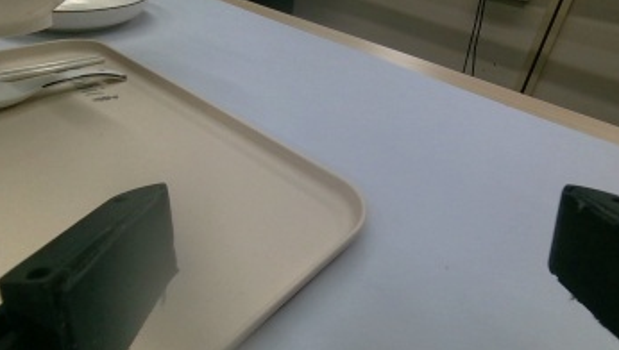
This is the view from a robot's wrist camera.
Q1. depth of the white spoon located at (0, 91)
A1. 32.2 centimeters

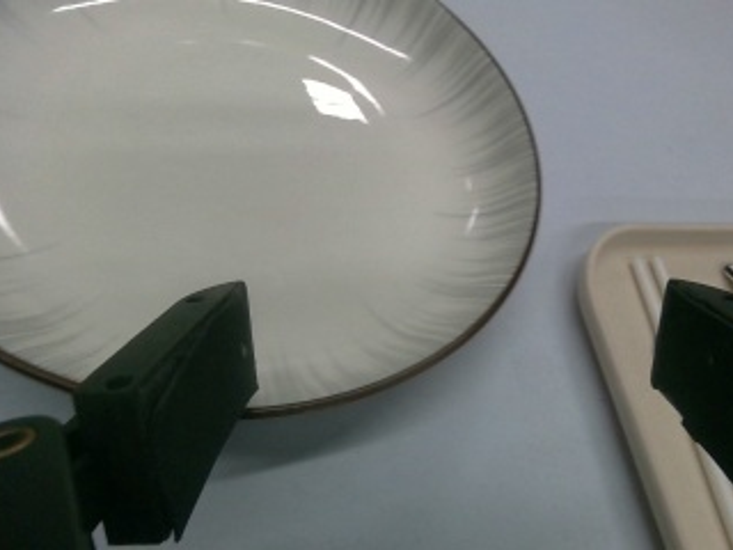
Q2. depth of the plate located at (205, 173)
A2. 15.8 centimeters

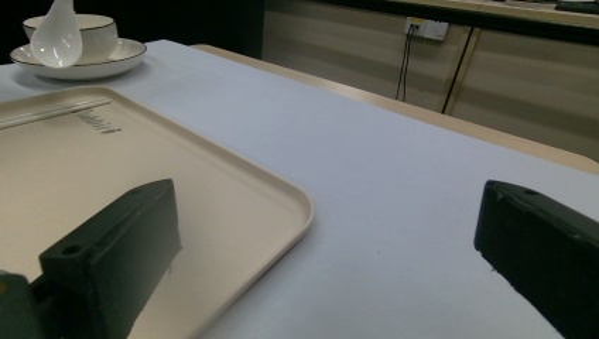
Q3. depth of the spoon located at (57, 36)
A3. 39.3 centimeters

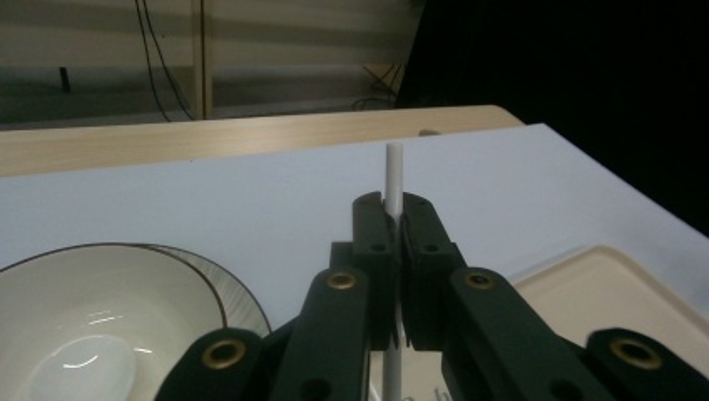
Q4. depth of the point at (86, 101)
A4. 136.4 centimeters

